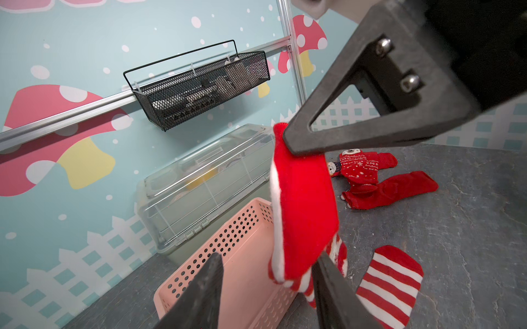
In photo terms, if a rope tied to the red-and-white striped sock at column 390, row 283 is pulled rightwards, does the red-and-white striped sock at column 390, row 283 move away from the centre or toward the centre?
away from the centre

Ignoring the half of the frame that the red-and-white striped sock at column 390, row 283 is in, which half remains to look at, left or right?
left

